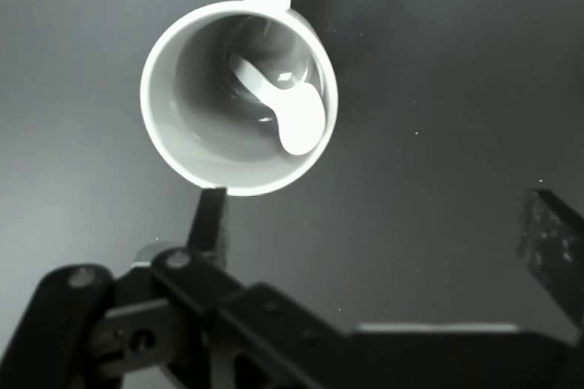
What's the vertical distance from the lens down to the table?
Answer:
approx. 13.8 inches
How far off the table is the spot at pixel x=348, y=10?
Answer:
approx. 0.0 inches
